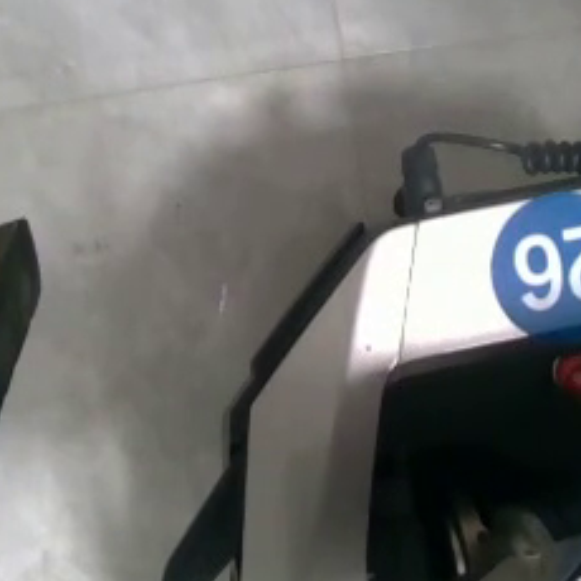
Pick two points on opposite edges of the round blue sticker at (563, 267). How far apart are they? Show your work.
True span ≈ 8.8 cm
Edges: (563, 195), (563, 332)
Apparent span = 332 − 195 = 137 px
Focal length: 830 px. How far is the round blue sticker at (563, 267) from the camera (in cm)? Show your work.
Depth = focal length × true span ÷ apparent span = 830 × 8.8 ÷ 137 = 53.3 cm
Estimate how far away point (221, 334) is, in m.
0.752
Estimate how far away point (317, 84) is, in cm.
73.8
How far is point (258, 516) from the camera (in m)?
0.551
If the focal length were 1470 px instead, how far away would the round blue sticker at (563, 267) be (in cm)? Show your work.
Depth = focal length × true span ÷ apparent span = 1470 × 8.8 ÷ 137 = 94.4 cm
